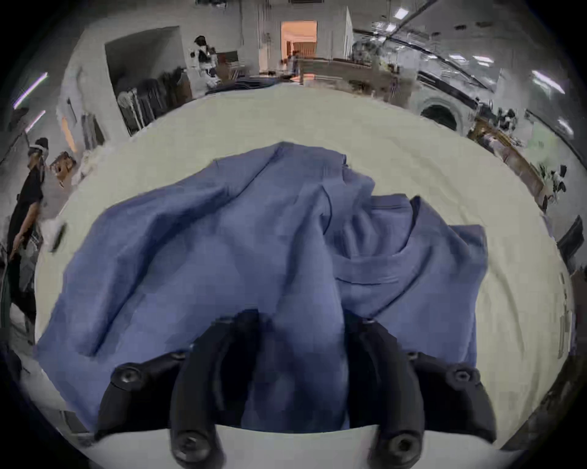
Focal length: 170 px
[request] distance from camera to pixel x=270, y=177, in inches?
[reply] Roughly 7.2 inches from the viewpoint.
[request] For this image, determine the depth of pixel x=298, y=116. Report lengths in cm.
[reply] The depth is 29.2 centimetres.
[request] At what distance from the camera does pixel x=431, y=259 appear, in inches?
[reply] It's about 5.8 inches away.
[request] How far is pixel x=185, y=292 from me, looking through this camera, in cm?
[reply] It's about 13.2 centimetres away.
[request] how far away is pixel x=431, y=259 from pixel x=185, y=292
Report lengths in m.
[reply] The distance is about 0.245 metres.
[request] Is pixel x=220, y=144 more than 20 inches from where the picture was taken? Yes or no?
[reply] No.
